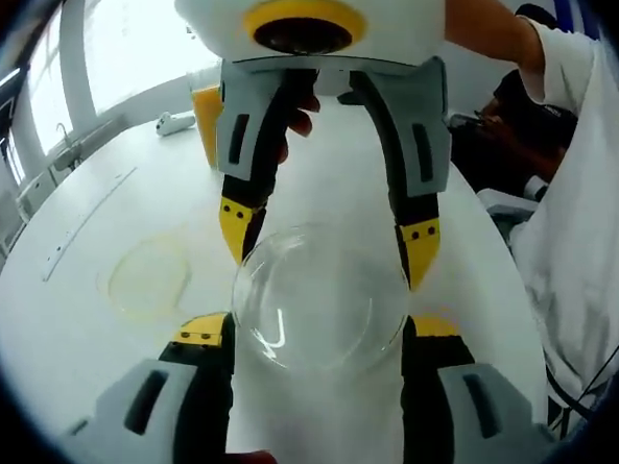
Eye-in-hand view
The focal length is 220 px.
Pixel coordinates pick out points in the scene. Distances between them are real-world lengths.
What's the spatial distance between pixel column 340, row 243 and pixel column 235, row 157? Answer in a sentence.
As the crow flies, pixel column 340, row 243 to pixel column 235, row 157 is 11.1 cm.
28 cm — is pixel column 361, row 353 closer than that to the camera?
yes
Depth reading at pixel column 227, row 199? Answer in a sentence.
The z-distance from the camera to pixel column 227, row 199 is 13.2 cm.
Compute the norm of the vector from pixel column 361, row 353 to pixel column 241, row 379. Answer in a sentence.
The real-world distance between pixel column 361, row 353 and pixel column 241, row 379 is approximately 7.6 cm.
